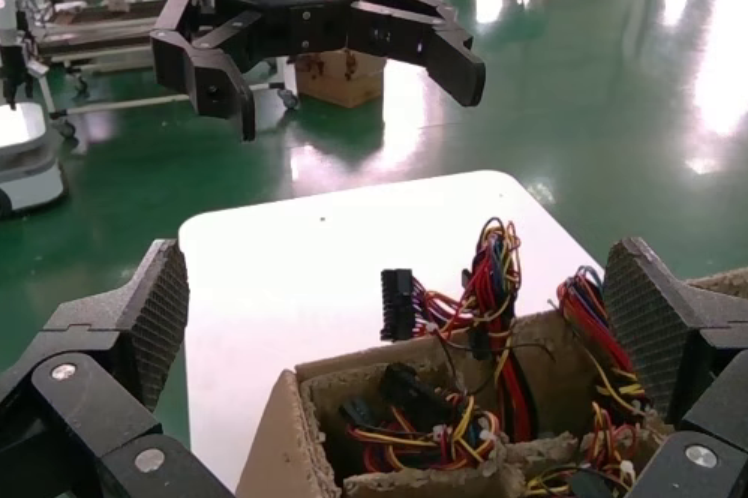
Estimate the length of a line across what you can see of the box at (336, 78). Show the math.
True size ≈ 43.1 cm
Edges: (296, 78), (382, 78)
Apparent size = 382 - 296 = 86 px
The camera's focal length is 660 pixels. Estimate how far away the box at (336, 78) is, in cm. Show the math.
Depth = focal length × true size / apparent size = 660 × 43.1 / 86 = 330.8 cm
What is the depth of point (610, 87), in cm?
317.3
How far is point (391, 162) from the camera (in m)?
2.646
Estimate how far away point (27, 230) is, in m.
2.357
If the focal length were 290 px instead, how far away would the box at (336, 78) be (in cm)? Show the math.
Depth = focal length × true size / apparent size = 290 × 43.1 / 86 = 145.3 cm
